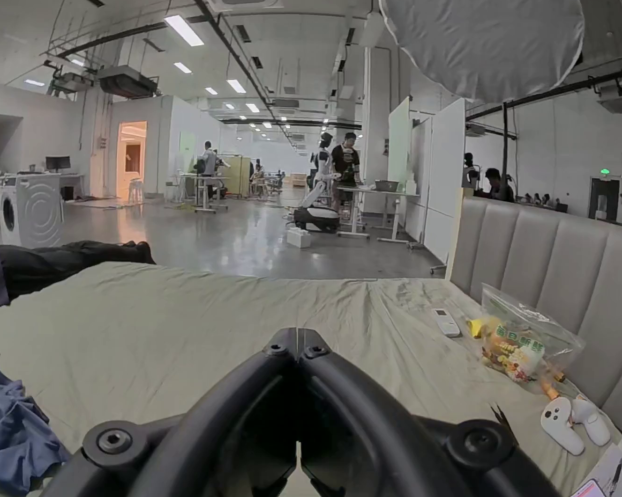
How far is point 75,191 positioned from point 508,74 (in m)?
8.428

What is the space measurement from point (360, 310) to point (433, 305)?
25.1 cm

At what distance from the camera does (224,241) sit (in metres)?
3.318

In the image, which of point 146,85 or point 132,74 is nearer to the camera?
point 132,74

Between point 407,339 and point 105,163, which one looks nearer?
point 407,339

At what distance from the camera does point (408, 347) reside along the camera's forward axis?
1.984ft

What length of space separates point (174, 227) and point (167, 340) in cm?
375.2

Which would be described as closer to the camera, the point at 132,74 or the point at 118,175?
the point at 132,74

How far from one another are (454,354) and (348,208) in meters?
4.038

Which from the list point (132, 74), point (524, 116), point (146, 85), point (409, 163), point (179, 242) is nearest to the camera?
point (179, 242)

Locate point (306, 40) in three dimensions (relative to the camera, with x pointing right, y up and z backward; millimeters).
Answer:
(-69, 5349, -5433)

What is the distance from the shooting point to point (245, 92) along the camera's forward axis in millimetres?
6683

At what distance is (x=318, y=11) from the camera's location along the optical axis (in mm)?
4454

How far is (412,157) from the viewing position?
3.762 meters

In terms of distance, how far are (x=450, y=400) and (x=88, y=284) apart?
1.088 m

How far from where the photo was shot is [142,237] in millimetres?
3211

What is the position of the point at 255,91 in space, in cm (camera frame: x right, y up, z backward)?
(-162.8, 459.3, -677.3)

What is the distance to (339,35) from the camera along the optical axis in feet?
16.856

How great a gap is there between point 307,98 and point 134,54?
508.1cm

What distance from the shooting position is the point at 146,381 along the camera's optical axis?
0.409m

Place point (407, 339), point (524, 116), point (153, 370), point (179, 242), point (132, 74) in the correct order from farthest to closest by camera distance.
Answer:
point (524, 116) > point (132, 74) > point (179, 242) > point (407, 339) > point (153, 370)

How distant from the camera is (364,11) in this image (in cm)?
387.4

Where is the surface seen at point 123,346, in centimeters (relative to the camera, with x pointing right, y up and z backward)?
(-41.8, -23.6, -48.5)
